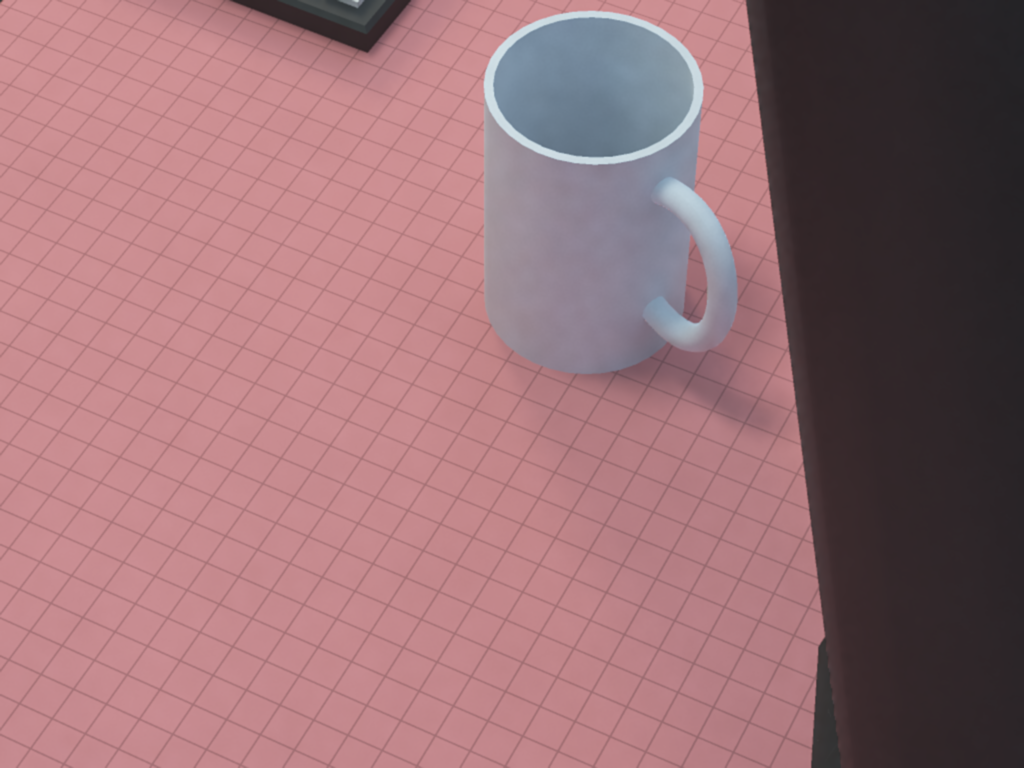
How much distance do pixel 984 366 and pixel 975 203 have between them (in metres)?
0.04

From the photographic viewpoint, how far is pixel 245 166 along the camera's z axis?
967 millimetres

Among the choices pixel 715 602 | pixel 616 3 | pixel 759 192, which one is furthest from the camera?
pixel 616 3

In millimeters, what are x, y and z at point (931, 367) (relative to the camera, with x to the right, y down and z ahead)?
(76, -3, 467)

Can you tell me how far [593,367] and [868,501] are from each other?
1.291 feet

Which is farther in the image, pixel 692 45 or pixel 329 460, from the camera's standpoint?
pixel 692 45

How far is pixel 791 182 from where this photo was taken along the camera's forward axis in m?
0.46

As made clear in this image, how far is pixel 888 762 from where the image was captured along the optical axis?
0.59 metres

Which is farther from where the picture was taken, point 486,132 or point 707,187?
point 707,187

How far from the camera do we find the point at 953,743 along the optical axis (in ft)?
1.84

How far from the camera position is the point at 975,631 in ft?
1.73

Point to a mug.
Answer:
(600, 219)

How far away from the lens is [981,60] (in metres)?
0.41

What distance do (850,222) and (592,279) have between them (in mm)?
418

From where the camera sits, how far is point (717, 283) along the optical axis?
83.7 cm

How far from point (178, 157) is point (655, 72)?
0.658ft

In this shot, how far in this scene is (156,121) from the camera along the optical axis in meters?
0.98

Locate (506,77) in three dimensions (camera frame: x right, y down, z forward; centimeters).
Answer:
(-0.2, -10.3, 86.5)
